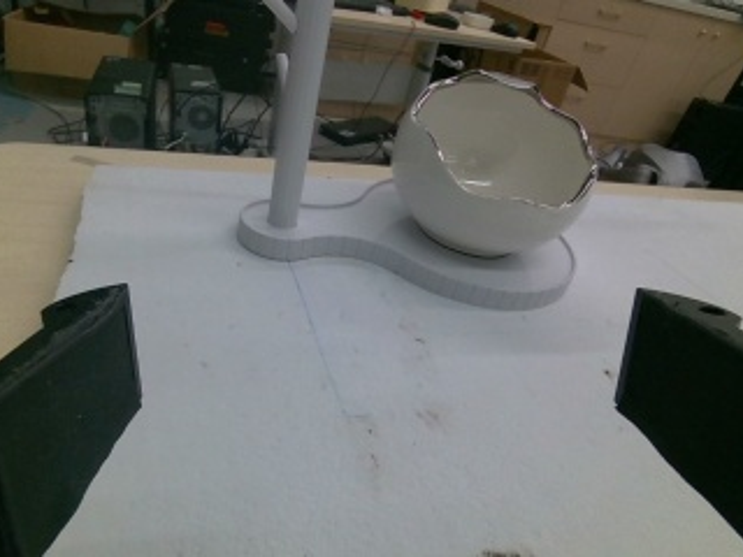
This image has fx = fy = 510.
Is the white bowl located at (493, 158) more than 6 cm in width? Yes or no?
yes
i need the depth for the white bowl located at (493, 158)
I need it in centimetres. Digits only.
40.2
